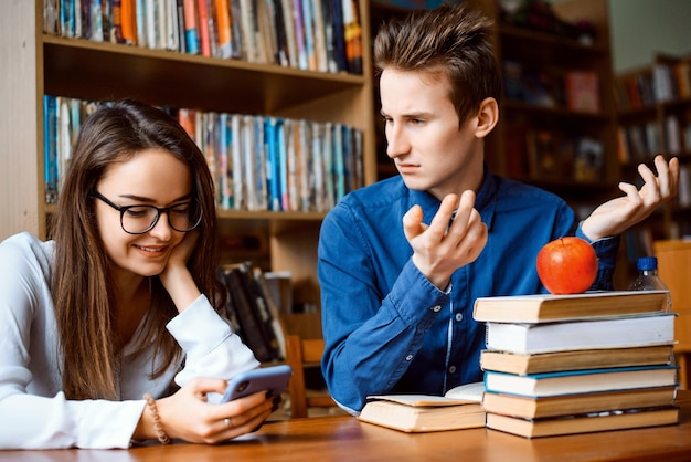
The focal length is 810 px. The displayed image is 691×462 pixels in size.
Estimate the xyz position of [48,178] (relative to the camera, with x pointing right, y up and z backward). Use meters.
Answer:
(-0.70, 0.12, -1.91)

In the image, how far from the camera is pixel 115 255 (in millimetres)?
1427

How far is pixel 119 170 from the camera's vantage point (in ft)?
4.61

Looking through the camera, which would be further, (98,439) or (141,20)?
(141,20)

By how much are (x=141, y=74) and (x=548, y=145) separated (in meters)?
2.77

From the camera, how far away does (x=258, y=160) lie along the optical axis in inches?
93.0

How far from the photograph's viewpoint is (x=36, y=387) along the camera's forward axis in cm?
139

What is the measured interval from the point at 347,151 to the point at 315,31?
1.24 ft

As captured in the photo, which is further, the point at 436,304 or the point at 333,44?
the point at 333,44

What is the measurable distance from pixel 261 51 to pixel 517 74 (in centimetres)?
230

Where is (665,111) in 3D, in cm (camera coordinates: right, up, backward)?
(250, 94, -632)

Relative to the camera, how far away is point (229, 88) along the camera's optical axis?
8.02 ft

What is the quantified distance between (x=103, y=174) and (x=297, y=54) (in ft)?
3.70

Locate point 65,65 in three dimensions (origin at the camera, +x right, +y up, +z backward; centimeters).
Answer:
(-72, 43, -209)

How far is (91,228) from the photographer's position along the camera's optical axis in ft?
4.61

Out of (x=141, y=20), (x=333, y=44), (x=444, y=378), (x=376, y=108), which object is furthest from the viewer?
(x=376, y=108)

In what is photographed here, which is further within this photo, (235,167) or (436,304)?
(235,167)

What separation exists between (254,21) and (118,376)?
1.23m

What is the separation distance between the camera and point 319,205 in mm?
2457

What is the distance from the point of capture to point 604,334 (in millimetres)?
1079

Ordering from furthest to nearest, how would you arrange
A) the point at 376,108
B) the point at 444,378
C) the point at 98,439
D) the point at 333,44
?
the point at 376,108 → the point at 333,44 → the point at 444,378 → the point at 98,439

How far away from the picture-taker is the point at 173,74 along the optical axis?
2277 millimetres

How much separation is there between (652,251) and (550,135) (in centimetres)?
178
